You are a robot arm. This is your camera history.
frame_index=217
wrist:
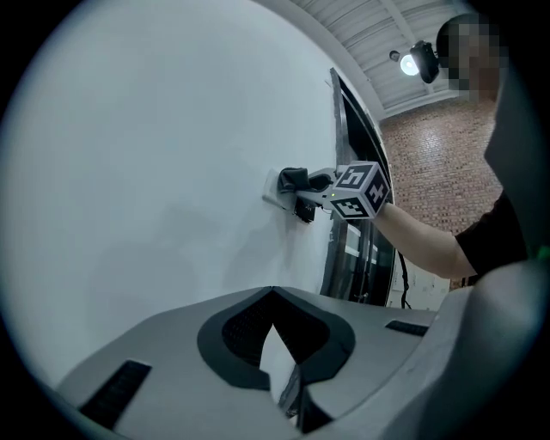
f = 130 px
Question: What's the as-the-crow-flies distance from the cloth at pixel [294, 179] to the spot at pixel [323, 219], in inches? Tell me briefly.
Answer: ~8.6 inches

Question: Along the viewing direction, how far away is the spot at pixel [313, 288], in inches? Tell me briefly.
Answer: 15.5 inches.

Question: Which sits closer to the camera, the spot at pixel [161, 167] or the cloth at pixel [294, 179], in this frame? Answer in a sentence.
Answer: The spot at pixel [161, 167] is closest.

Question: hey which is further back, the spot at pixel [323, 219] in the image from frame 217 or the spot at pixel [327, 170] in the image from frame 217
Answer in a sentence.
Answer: The spot at pixel [323, 219] in the image from frame 217 is the more distant one.

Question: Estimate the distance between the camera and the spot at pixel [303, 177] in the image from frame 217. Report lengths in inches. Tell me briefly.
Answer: Roughly 11.6 inches from the viewpoint.

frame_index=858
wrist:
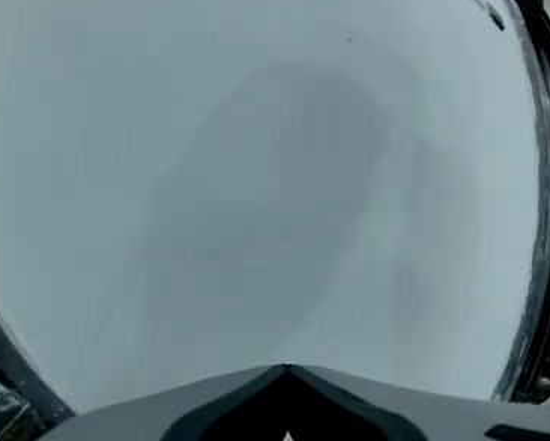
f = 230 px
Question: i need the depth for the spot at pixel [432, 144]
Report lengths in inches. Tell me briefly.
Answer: Depth: 11.3 inches.

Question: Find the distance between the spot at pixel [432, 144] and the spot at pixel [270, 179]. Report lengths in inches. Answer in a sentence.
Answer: They're about 9.9 inches apart.

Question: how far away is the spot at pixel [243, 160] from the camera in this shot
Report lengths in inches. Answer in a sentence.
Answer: The spot at pixel [243, 160] sits about 9.3 inches away.

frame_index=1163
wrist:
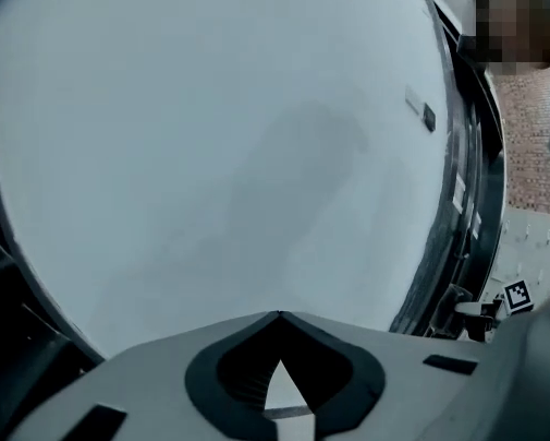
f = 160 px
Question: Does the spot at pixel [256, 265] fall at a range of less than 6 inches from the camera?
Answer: no

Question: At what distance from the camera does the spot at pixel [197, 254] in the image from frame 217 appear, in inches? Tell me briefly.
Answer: Around 8.5 inches.

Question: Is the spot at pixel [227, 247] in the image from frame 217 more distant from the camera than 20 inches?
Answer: no

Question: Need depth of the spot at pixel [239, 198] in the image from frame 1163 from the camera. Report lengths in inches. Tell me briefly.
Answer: Estimated at 11.1 inches.

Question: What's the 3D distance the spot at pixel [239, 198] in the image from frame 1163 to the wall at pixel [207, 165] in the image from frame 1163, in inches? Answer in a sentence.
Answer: My estimate is 3.0 inches.

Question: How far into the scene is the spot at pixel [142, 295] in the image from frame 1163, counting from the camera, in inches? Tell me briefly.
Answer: 10.5 inches, roughly.

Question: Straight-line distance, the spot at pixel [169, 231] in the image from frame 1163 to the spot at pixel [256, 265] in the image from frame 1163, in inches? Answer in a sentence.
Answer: That's roughly 6.8 inches.

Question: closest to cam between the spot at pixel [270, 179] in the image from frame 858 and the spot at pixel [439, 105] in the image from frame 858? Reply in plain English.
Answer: Should be the spot at pixel [270, 179] in the image from frame 858.

